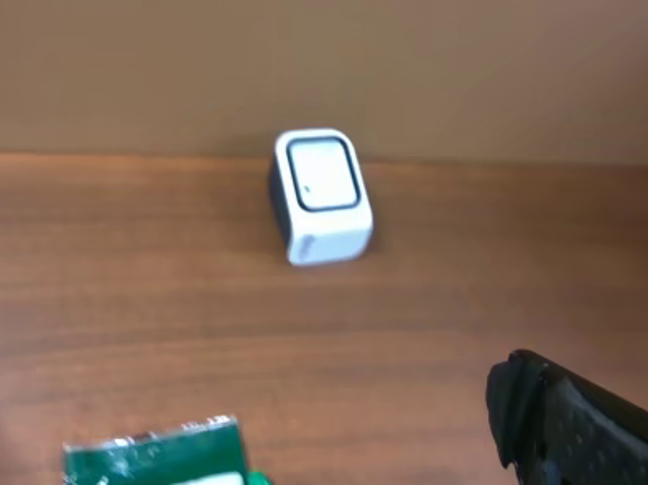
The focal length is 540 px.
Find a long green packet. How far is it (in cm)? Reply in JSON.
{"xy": [193, 454], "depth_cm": 42.5}
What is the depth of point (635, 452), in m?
0.064
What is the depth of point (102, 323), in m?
0.493
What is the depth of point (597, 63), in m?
0.603
